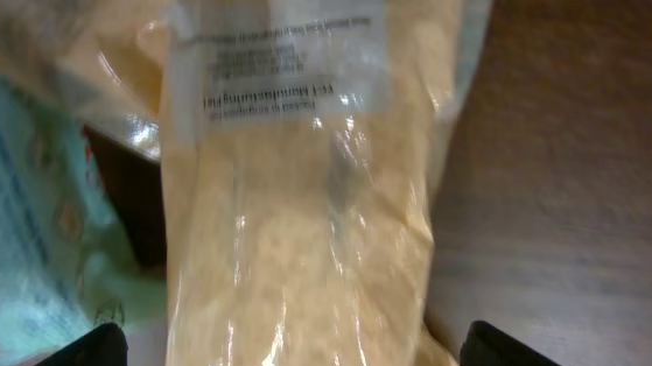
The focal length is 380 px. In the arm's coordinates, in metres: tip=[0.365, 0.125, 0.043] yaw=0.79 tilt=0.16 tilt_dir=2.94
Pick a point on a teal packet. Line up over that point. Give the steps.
Teal packet: pixel (42, 279)
Where the gripper would land: (319, 256)
Offset right in the image ≈ -0.098 m
Offset up in the image ≈ -0.004 m
Image right, in the arm's axes = (cos(yaw), sin(yaw)) = (cos(0.79), sin(0.79)) = (0.704, 0.710)
Image up, in the arm's axes = (-sin(yaw), cos(yaw)) = (-0.710, 0.704)
Move = offset right × image right + offset up × image up = -0.098 × (0.704, 0.710) + (-0.004) × (-0.710, 0.704) = (-0.066, -0.072) m
Goal = tip + move = (0.365, 0.125) + (-0.066, -0.072) = (0.299, 0.053) m
Length of the move = √((-0.066)² + (-0.072)²) = 0.098 m
Lined up before the move (within 0.02 m)? 0.098 ≥ 0.02, so no
